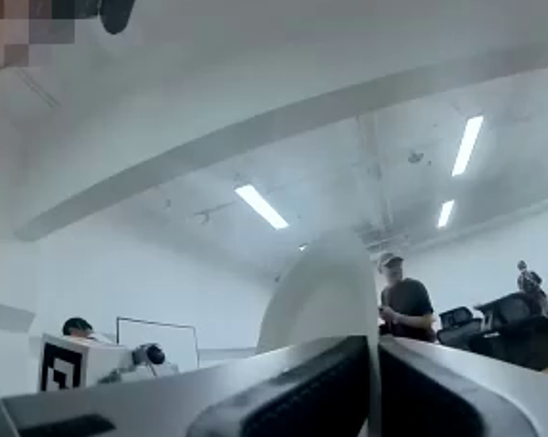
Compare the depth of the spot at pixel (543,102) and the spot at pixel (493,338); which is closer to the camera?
the spot at pixel (493,338)
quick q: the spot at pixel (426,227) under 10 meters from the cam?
yep
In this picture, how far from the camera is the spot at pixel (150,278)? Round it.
4.0 meters
